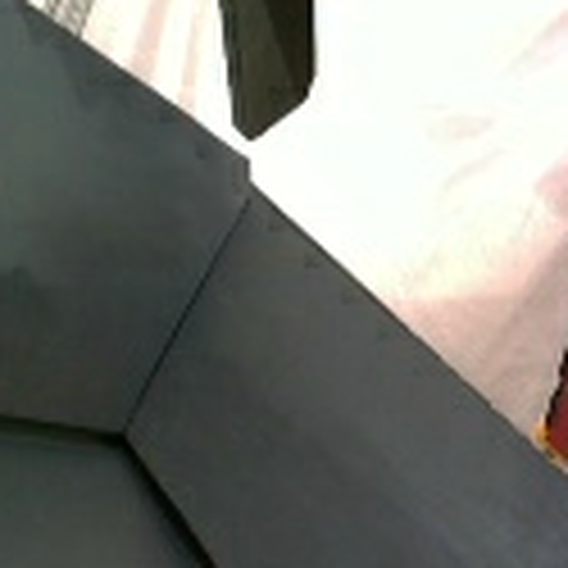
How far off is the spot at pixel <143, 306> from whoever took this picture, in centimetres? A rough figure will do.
52 centimetres
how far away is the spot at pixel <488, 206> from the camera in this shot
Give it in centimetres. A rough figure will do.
60 centimetres
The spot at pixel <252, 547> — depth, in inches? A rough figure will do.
17 inches
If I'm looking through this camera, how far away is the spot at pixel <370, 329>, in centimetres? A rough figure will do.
53 centimetres
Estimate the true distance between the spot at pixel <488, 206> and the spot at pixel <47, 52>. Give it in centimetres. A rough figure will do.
35 centimetres
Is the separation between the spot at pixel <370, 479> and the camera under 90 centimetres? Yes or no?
yes
